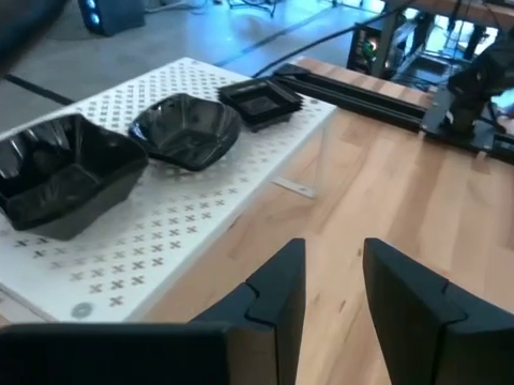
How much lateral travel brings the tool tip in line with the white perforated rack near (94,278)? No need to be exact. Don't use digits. left by thirteen centimetres
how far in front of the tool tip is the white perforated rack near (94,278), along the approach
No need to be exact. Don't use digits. eight centimetres
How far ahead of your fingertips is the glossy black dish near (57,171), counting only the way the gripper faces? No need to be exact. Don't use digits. fifteen centimetres
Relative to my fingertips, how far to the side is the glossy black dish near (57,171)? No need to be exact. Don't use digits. left by nineteen centimetres
